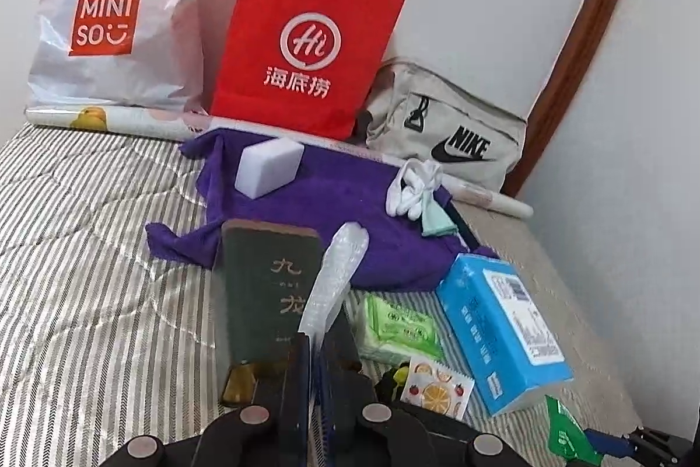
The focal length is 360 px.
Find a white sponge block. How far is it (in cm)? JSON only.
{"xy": [269, 163], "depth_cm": 36.5}
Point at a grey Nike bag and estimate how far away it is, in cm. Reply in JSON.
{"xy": [422, 116], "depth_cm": 53.4}
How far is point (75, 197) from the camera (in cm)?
30.4
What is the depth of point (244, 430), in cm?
7.1
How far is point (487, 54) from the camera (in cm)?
60.1
